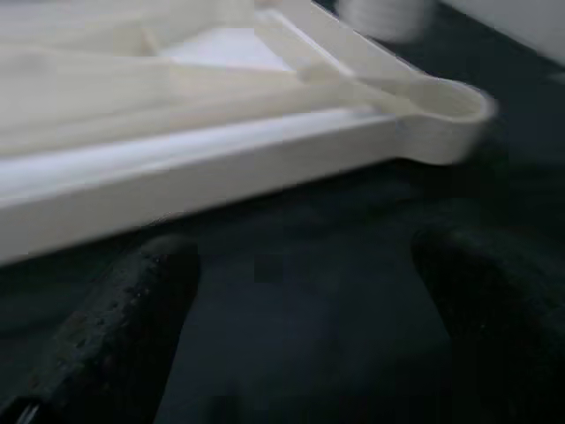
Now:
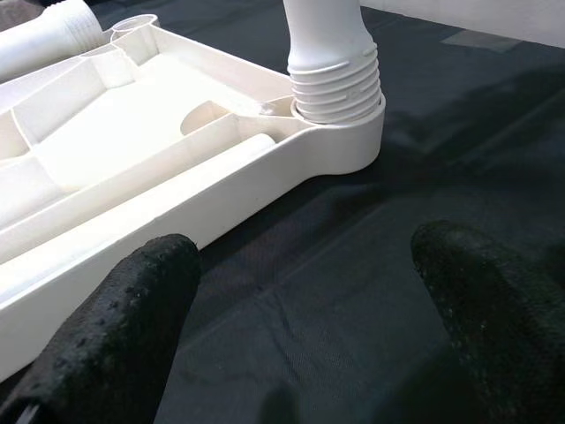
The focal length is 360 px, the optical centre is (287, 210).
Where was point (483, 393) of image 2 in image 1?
on the gripper
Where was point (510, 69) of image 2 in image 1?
out of view
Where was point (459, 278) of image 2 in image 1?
on the gripper
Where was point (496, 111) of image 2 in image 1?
out of view
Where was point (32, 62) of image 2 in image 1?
out of view
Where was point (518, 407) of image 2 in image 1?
on the gripper
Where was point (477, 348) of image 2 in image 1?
on the gripper
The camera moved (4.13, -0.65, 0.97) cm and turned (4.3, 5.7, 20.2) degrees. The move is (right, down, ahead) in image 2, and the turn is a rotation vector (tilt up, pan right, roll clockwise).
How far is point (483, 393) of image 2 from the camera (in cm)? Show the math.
Match in image 1: it moves with the camera, so can't triangulate
Estimated depth ≈ 7.2 cm
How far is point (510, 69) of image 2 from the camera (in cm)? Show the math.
Match in image 1: out of view, so can't triangulate
Estimated depth ≈ 31.0 cm
